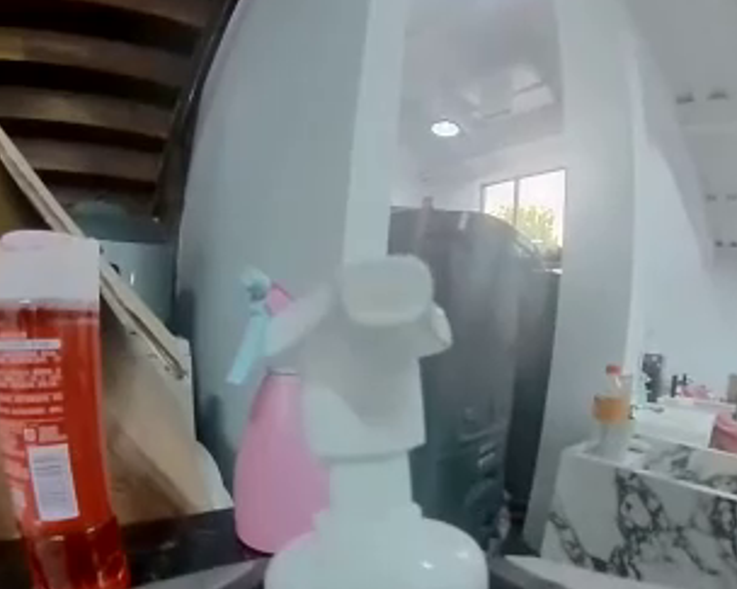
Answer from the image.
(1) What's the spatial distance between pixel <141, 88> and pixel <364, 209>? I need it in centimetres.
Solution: 167.6 centimetres
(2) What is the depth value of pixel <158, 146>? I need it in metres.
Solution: 1.870 metres
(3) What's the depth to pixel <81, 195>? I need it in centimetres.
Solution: 187.3 centimetres
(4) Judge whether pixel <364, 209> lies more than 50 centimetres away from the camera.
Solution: Yes
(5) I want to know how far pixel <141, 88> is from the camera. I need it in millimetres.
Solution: 1600 millimetres
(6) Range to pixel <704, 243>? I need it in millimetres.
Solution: 3395 millimetres
